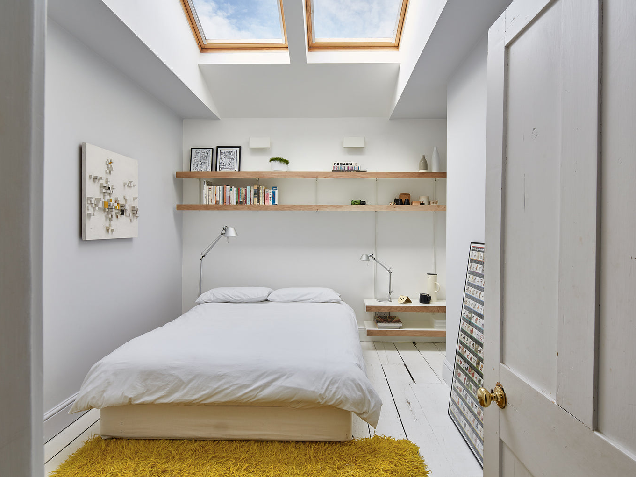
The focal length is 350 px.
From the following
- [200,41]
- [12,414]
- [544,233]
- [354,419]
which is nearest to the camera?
[12,414]

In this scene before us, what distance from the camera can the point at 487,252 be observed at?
39.7 inches

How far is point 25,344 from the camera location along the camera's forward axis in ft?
1.06

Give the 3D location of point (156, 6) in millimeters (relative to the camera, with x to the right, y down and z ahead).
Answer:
(-1113, -1605, 2469)

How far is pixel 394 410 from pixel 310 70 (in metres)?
2.88

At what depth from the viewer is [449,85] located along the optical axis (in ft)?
9.02

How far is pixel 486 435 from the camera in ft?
3.27

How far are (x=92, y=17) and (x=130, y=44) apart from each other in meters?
0.31

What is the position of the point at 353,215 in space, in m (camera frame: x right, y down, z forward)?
(0.40, -0.25, 3.88)

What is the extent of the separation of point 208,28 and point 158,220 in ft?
5.80

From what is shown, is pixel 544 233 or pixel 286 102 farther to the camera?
pixel 286 102

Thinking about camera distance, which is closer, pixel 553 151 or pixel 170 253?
pixel 553 151

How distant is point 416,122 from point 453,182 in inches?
57.5

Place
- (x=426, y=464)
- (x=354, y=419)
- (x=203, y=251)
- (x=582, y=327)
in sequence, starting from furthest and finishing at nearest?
(x=203, y=251) → (x=354, y=419) → (x=426, y=464) → (x=582, y=327)

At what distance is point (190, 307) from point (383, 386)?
235cm

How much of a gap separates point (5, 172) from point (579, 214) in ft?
2.76

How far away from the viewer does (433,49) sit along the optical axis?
2.29 m

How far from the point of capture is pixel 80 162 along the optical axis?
2349mm

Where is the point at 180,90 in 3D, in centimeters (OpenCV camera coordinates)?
(-120, -130, 311)

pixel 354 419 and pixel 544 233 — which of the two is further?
pixel 354 419

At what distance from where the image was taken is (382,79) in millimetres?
3302

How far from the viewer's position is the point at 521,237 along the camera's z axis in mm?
846

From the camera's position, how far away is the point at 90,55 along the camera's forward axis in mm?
2423
